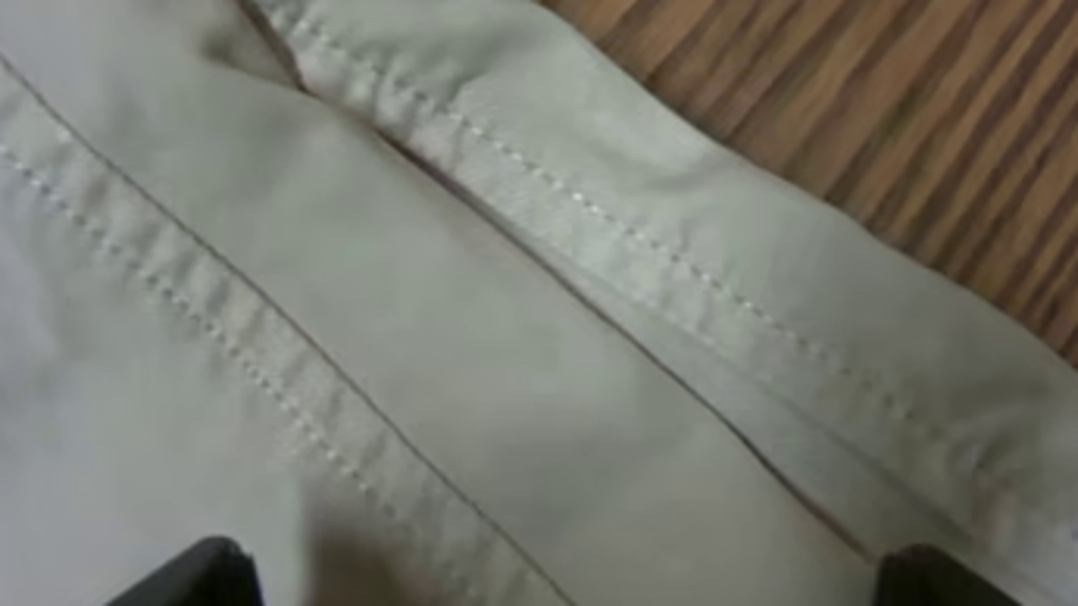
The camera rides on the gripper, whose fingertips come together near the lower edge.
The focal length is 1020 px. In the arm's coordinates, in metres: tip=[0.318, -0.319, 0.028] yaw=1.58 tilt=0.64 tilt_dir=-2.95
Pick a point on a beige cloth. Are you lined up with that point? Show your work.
Beige cloth: at (48, 307)
Going straight down, the gripper lands at: (578, 578)
Offset right in the picture ≈ -0.057 m
Offset up in the picture ≈ 0.028 m
Picture right, in the arm's axes = (cos(yaw), sin(yaw)) = (cos(1.58), sin(1.58)) = (-0.009, 1.000)
Picture up, in the arm's axes = (-sin(yaw), cos(yaw)) = (-1.000, -0.009)
Move = offset right × picture right + offset up × picture up = -0.057 × (-0.009, 1.000) + 0.028 × (-1.000, -0.009) = (-0.027, -0.057) m
Target = tip + move = (0.318, -0.319) + (-0.027, -0.057) = (0.291, -0.376) m
Distance to move = √((-0.027)² + (-0.057)²) = 0.063 m
Lined up (within 0.02 m)? 0.063 ≥ 0.02, so no
